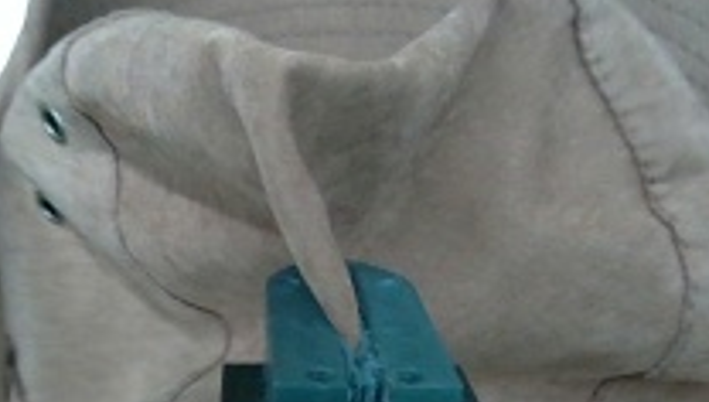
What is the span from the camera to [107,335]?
15.5 centimetres

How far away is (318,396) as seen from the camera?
8.2 centimetres

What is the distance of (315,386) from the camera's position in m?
0.082

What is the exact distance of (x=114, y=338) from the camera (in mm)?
155

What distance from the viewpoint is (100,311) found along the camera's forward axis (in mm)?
156

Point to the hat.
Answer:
[499,189]
